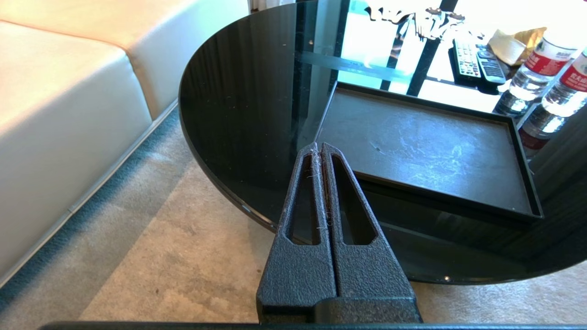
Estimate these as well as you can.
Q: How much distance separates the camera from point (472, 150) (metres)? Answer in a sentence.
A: The camera sees point (472, 150) at a depth of 0.52 m.
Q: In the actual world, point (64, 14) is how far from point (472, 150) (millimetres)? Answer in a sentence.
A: The distance of point (64, 14) from point (472, 150) is about 1149 mm.
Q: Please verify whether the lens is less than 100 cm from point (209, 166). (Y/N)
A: Y.
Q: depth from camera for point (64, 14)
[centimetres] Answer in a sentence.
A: In camera coordinates, point (64, 14) has a depth of 89 cm.
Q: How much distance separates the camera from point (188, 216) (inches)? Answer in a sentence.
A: Seen from the camera, point (188, 216) lies at a depth of 36 in.
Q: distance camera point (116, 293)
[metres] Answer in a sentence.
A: The depth of point (116, 293) is 0.76 m.
